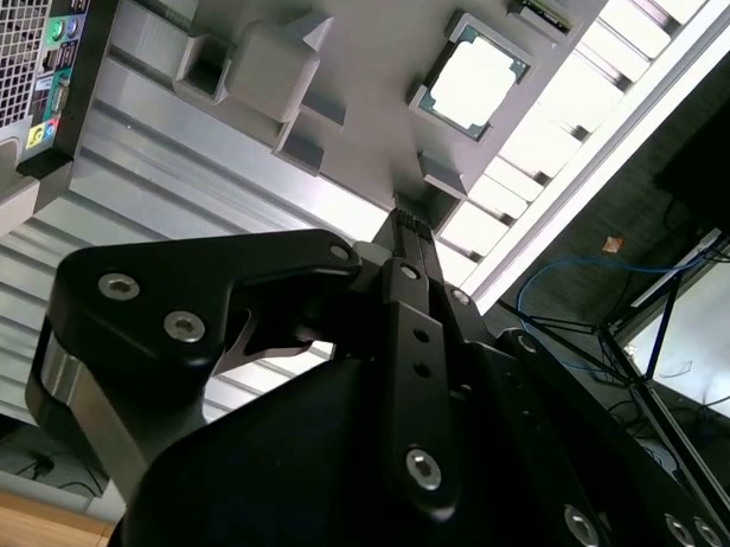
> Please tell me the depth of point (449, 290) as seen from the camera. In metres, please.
0.130
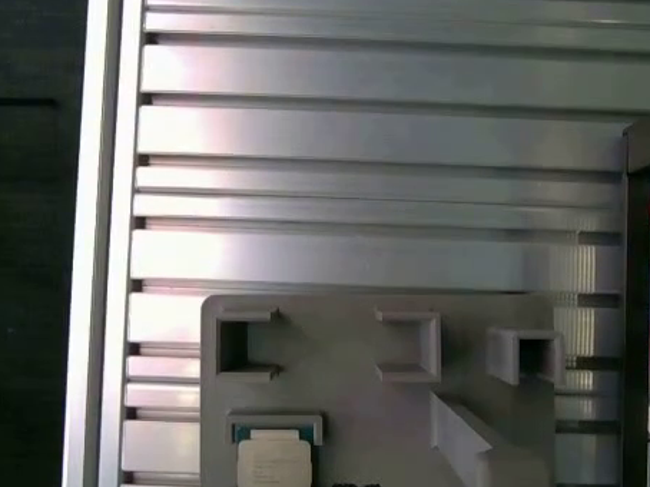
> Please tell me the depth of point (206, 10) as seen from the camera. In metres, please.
0.372
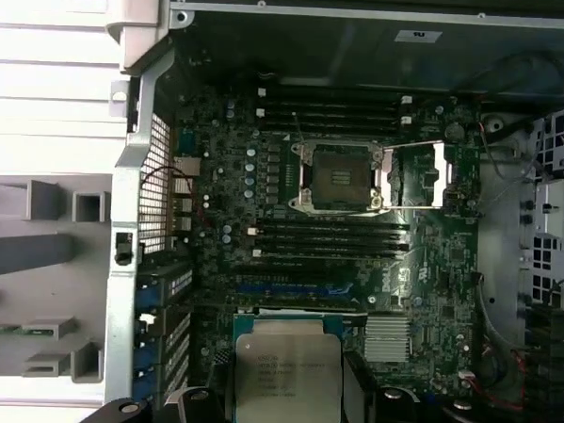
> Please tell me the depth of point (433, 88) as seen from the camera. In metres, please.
0.371
